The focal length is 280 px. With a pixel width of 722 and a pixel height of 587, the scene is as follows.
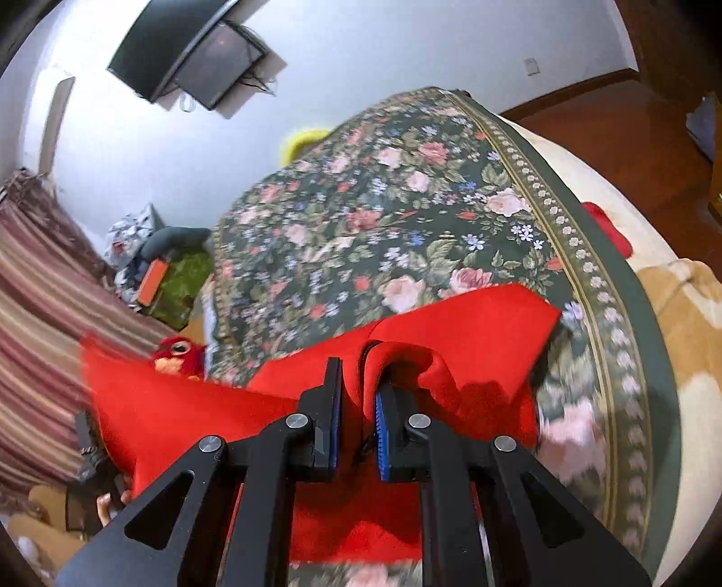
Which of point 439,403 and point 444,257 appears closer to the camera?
point 439,403

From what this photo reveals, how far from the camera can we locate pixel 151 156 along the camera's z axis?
3.734ft

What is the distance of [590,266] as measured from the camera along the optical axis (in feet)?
0.579

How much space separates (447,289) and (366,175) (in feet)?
0.848

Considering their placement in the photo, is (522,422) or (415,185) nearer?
(522,422)

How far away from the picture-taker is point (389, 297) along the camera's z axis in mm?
276

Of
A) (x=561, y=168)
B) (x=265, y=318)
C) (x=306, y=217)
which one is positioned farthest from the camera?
(x=306, y=217)

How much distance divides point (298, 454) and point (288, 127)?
1.431 metres

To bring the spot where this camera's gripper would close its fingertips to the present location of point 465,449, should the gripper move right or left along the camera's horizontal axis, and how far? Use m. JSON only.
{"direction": "right", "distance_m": 0.031}

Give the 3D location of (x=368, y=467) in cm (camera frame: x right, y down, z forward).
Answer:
(0.6, 6.4, 9.2)

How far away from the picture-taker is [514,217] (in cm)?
27.1

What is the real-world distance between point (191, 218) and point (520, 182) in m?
1.805

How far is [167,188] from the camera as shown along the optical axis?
1326 millimetres

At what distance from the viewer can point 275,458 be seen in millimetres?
60

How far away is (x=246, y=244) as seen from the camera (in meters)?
0.595

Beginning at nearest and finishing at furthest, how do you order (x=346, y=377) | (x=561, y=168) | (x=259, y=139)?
(x=346, y=377), (x=561, y=168), (x=259, y=139)

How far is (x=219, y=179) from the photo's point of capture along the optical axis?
1.341m

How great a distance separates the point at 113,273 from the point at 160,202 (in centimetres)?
78.2

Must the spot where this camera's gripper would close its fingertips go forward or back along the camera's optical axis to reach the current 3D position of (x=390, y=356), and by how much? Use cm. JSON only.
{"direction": "back", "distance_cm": 2.4}

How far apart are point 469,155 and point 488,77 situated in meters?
1.116

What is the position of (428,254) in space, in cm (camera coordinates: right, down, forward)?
(7.9, -4.6, 28.0)

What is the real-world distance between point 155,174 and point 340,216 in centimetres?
153.1

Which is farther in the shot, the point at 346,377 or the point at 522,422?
the point at 522,422

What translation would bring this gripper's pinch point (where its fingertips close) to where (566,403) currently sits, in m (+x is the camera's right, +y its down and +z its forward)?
(0.154, 0.039, 0.017)

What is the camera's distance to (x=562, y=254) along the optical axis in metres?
0.208

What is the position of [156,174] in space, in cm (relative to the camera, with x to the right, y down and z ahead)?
(-118.0, -74.3, 124.0)

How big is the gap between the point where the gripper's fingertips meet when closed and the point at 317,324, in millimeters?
191
